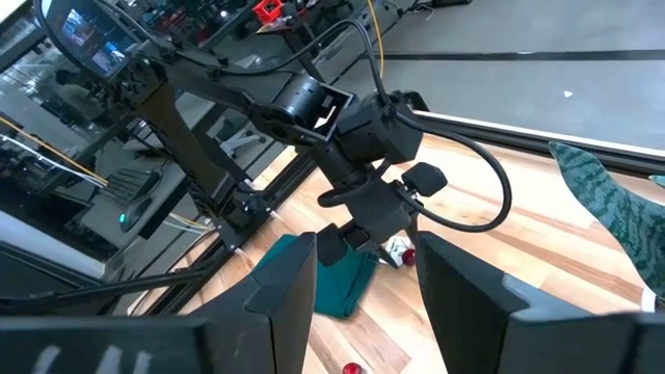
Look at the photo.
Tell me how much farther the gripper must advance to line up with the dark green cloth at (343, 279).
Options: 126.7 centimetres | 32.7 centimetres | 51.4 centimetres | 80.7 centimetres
32.7 centimetres
